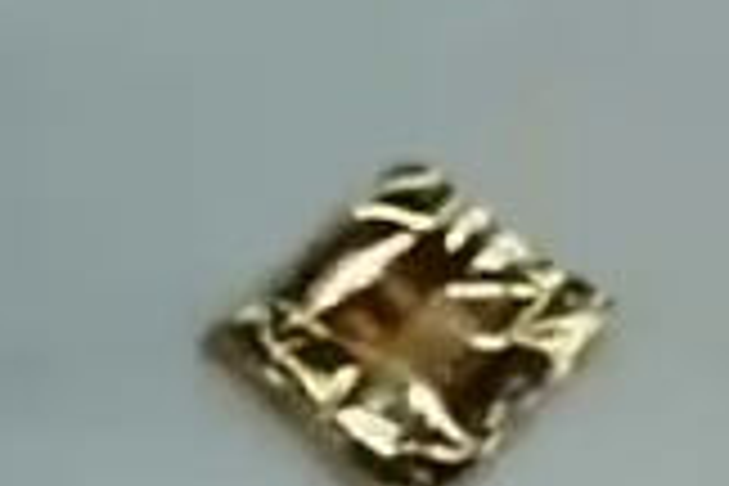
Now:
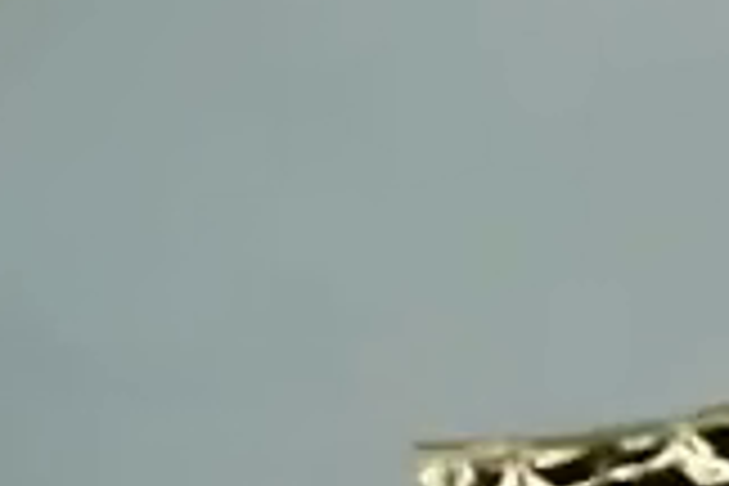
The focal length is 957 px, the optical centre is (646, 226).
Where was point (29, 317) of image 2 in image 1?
out of view
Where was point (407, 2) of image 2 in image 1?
out of view
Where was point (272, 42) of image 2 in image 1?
out of view
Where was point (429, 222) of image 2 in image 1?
out of view
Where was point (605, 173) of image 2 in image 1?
out of view
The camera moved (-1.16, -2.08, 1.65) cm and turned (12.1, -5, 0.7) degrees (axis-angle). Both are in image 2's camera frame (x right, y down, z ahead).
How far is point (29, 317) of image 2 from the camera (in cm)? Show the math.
In image 1: out of view, so can't triangulate
Depth by eye ≈ 22.5 cm
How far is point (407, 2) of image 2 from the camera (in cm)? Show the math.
In image 1: out of view, so can't triangulate
Depth by eye ≈ 35.8 cm
